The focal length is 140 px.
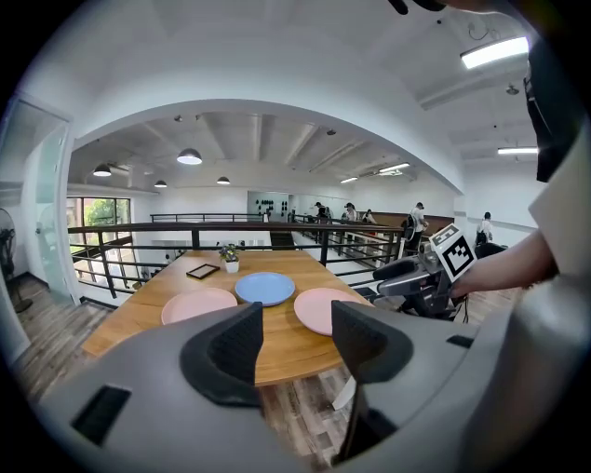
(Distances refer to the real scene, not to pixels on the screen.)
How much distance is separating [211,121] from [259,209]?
3862 millimetres

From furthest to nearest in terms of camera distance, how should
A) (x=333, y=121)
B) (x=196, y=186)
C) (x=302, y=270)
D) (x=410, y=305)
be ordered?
1. (x=196, y=186)
2. (x=333, y=121)
3. (x=410, y=305)
4. (x=302, y=270)

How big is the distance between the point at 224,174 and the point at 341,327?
6.40 metres

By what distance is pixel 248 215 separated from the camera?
5920 mm

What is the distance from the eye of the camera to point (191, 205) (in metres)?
4.97

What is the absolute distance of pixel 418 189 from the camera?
3.78m

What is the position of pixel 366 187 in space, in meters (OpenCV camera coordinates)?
(3.074, -2.130, 5.548)

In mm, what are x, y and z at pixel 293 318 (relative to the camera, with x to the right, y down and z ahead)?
(-6, 273, 426)

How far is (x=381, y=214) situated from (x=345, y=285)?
5.47 m

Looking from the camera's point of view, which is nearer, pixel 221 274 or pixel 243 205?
pixel 221 274

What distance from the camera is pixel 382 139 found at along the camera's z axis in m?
1.39

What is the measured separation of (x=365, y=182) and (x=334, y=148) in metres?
2.38

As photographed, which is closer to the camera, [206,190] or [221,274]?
[221,274]

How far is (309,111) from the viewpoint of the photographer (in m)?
1.11

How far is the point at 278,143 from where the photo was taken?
419.8cm

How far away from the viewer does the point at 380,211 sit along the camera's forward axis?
504.4 cm

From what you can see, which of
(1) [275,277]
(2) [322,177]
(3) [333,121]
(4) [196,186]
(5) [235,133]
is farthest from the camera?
(2) [322,177]

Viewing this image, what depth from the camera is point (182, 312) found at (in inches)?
14.09

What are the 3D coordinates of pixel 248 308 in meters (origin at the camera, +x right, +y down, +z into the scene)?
(-0.030, 0.046, 0.081)

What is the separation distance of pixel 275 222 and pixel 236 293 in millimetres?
837

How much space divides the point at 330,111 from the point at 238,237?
5.00 m

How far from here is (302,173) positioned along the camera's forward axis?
236.27 inches

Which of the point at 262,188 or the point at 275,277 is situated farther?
the point at 262,188
